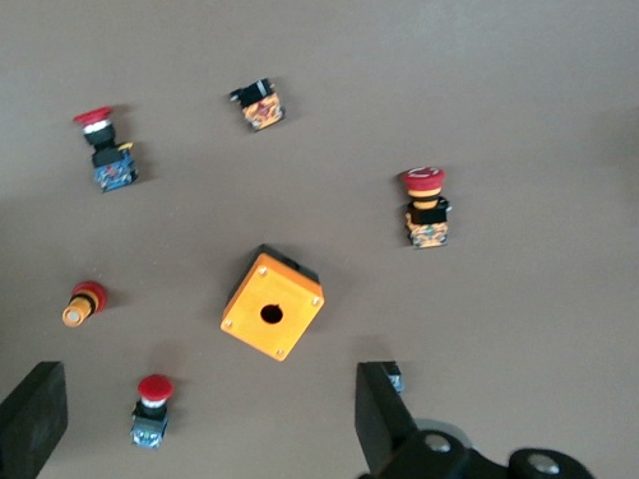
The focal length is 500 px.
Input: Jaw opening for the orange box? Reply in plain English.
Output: 3.1 in wide.
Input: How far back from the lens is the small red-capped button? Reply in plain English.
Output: Maybe 21.6 in.
